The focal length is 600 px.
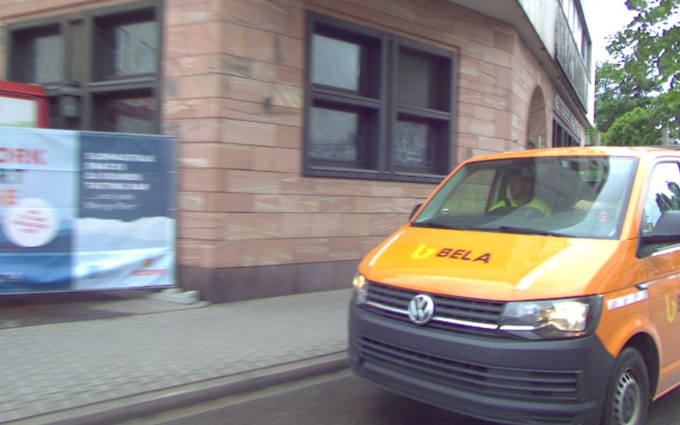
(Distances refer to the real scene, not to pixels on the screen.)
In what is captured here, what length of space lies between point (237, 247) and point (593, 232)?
4.61 meters

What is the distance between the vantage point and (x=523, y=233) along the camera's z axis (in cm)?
399

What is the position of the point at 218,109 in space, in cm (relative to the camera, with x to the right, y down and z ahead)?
(-147, -121, 719)

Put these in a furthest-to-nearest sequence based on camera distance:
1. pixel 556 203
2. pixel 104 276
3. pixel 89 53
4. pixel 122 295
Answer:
pixel 89 53 > pixel 122 295 > pixel 104 276 > pixel 556 203

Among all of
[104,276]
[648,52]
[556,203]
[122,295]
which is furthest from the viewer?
[648,52]

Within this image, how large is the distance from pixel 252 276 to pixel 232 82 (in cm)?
235

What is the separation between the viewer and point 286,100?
786 centimetres

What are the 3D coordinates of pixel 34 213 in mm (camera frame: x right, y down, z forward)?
(-3448, 7, 6601)

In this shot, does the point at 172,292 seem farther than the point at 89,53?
No

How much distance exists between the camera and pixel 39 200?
6.61 m

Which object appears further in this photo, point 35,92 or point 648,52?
point 648,52

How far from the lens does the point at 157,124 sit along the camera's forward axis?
759cm

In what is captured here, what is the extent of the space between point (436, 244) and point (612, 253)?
1.12m

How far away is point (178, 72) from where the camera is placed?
742 cm

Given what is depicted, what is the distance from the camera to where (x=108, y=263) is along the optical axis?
273 inches

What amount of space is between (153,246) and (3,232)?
1650mm

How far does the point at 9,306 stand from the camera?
21.7ft

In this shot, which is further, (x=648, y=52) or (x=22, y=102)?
(x=648, y=52)

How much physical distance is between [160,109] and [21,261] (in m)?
2.43

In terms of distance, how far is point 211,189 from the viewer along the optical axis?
23.7ft

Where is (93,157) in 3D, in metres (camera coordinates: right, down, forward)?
(-2.88, -0.62, 6.86)

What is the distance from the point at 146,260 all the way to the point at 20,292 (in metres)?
1.40

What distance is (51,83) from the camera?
29.2ft
